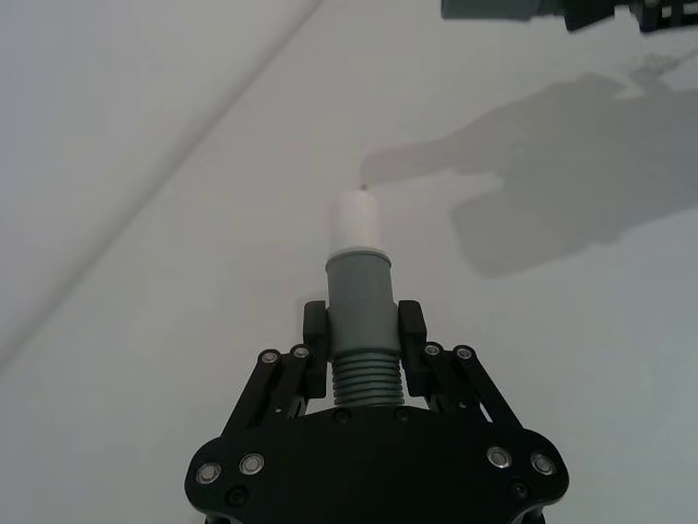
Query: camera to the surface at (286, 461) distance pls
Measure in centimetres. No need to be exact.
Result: 9 centimetres
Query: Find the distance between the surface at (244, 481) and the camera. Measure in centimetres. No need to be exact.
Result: 9 centimetres
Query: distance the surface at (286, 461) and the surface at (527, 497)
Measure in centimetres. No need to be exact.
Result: 5 centimetres
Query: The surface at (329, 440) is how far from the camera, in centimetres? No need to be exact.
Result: 10 centimetres
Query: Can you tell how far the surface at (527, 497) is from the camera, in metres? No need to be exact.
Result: 0.09 metres
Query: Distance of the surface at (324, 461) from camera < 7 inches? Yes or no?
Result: Yes
